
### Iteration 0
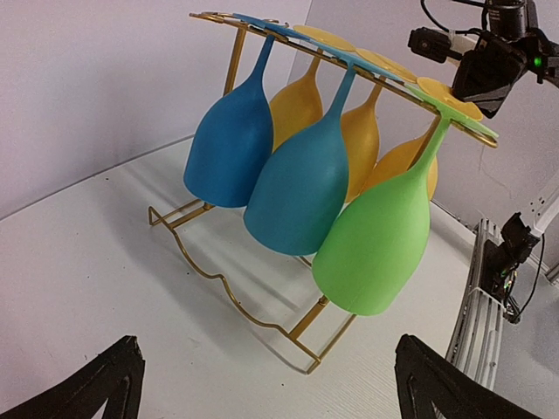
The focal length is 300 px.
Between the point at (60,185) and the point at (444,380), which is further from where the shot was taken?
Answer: The point at (60,185).
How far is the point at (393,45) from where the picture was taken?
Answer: 677 mm.
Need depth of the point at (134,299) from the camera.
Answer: 370 mm.

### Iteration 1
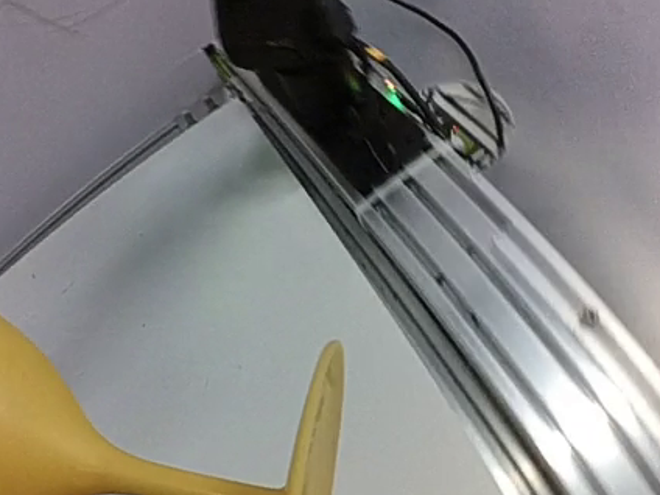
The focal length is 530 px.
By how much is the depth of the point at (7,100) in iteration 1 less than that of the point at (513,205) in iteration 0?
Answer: 177 mm.
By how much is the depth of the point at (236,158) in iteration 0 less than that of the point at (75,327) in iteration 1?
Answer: 188 mm.
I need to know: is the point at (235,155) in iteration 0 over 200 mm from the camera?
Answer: Yes.
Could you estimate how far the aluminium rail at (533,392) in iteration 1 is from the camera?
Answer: 298 mm.
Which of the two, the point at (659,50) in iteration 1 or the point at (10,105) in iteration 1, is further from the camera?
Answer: The point at (10,105) in iteration 1.
